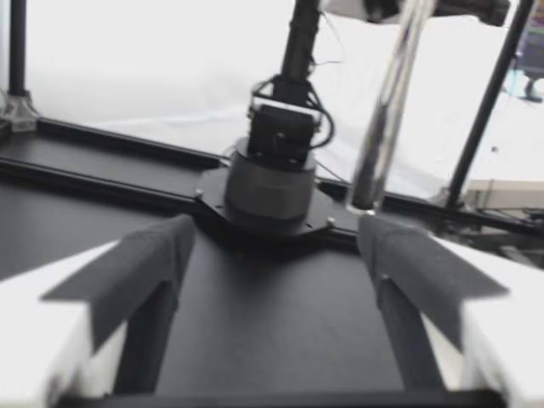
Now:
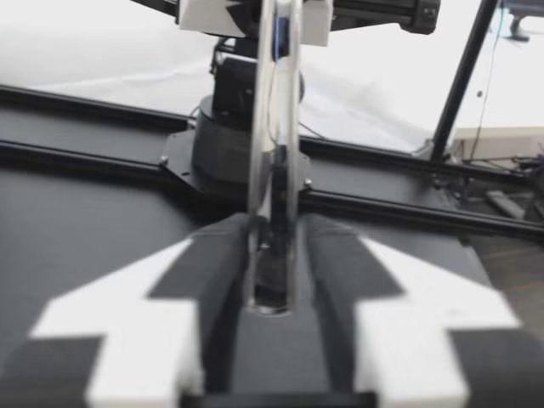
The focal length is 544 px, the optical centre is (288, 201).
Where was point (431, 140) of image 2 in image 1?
[446, 189]
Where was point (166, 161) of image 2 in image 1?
[201, 195]
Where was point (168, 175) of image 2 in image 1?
[202, 207]
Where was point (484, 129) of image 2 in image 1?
[497, 182]
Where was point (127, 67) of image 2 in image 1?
[165, 109]
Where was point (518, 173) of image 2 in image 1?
[528, 224]
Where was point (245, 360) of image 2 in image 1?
[270, 375]
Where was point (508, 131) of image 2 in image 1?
[520, 184]
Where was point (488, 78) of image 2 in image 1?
[502, 135]
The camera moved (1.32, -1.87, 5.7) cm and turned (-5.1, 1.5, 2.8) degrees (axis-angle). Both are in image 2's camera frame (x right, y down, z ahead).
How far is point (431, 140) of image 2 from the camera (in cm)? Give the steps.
Same point in image 1: (446, 189)
Lens distortion: small
Without the rotation = (446, 189) rotated by (5.1, -1.5, -2.8) degrees = (430, 133)
Parallax in y = 133 - 140 = -7 px, too small to triangulate
Depth ≈ 86.6 cm
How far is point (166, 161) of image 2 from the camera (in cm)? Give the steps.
Same point in image 1: (201, 195)
Lens distortion: small
Without the rotation = (201, 195) rotated by (5.1, -1.5, -2.8) degrees = (185, 151)
Parallax in x = 185 - 166 = 19 px
Pixels from centre = 185 - 288 = -103 px
Depth = (focal length * move right - pixels from centre * move ahead) / parallax = (544 * 1.32 - (-103) * 5.7) / 19 = (718.08 - (-587.1)) / 19 = 1305.18 / 19 = 68.7 cm
